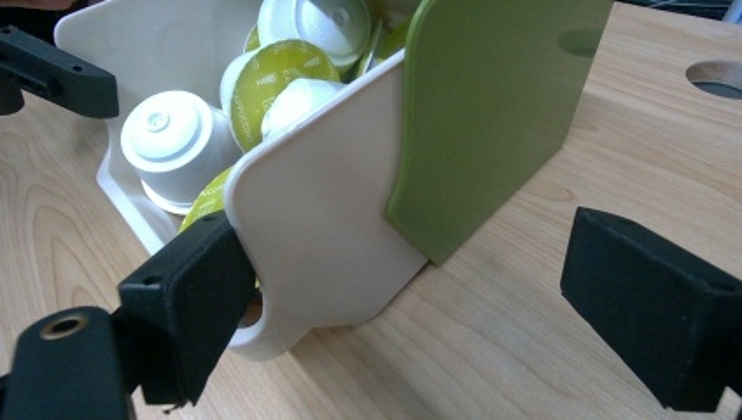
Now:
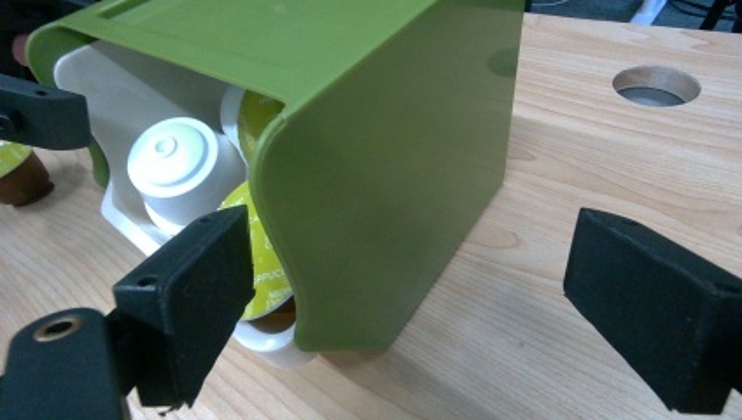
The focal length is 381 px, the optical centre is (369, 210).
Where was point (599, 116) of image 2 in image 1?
[667, 101]
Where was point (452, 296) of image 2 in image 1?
[503, 232]
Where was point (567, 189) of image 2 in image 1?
[625, 160]
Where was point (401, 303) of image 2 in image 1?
[461, 223]
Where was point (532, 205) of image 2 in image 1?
[589, 168]
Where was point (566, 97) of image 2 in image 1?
[636, 80]
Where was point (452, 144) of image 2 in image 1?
[537, 80]
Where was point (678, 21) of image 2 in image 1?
out of view
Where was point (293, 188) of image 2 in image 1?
[430, 56]
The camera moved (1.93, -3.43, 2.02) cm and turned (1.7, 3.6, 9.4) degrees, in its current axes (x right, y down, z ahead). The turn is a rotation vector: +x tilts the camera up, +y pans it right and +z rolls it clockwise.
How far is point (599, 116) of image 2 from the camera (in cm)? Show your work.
In image 1: (667, 101)
Lens distortion: small
Without the rotation = (667, 101) rotated by (-1.7, -3.6, -9.4) degrees = (608, 75)
Shift in y = 75 − 116 = -41 px
Pixels from centre = 75 − 210 = -135 px
Depth = (focal length × move down − pixels from centre × move ahead) / shift = (381 × (-3.43) − (-135) × 2.02) / (-41) = (-1306.83 − (-272.7)) / (-41) = -1034.13 / (-41) = 25.2 cm
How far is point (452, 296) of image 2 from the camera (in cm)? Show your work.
In image 1: (503, 232)
Lens distortion: small
Without the rotation = (503, 232) rotated by (-1.7, -3.6, -9.4) degrees = (480, 223)
Shift in y = 223 − 296 = -73 px
Pixels from centre = 223 − 210 = 13 px
Depth = (focal length × move down − pixels from centre × move ahead) / shift = (381 × (-3.43) − 13 × 2.02) / (-73) = (-1306.83 − 26.26) / (-73) = -1333.09 / (-73) = 18.3 cm
